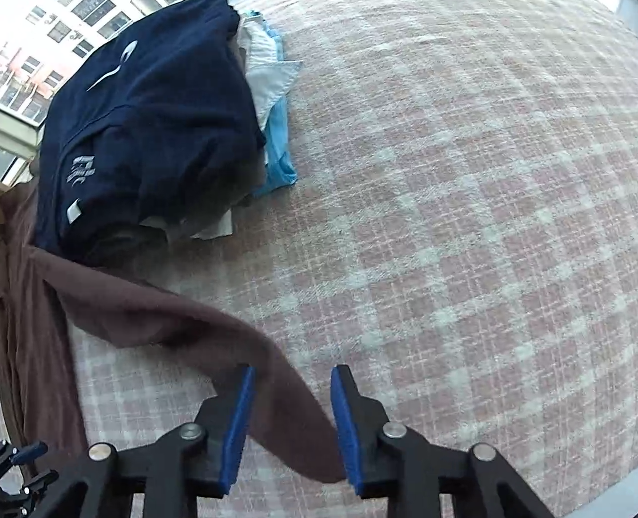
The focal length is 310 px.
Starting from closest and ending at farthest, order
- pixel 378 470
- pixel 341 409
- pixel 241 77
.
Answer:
pixel 378 470 < pixel 341 409 < pixel 241 77

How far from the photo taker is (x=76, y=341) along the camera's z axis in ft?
0.782

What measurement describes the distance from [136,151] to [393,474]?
8.44 inches

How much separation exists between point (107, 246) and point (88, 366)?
133 mm

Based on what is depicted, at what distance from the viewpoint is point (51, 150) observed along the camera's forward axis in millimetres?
204

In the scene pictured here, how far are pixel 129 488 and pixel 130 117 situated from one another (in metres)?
0.211

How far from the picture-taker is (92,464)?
0.050 m

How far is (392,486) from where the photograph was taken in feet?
0.202

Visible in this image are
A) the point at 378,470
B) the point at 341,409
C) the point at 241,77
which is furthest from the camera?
the point at 241,77

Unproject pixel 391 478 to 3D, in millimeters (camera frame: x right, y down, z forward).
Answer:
(20, 54, 61)

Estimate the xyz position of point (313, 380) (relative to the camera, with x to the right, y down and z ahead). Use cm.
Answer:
(-0.3, 7.3, 17.7)

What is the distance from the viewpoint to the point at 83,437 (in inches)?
8.49

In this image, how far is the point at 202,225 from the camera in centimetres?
19.6

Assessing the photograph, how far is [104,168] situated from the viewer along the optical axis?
170 mm

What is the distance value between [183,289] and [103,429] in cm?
17.8

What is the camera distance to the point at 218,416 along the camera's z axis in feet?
0.264

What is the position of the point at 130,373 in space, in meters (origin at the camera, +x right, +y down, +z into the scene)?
(-0.159, 0.095, 0.212)

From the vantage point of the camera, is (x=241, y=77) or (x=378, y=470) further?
(x=241, y=77)

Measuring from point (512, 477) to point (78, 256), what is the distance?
0.972 feet

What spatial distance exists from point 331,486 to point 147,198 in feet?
0.708

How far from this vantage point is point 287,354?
184 mm

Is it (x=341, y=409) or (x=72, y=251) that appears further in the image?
(x=72, y=251)
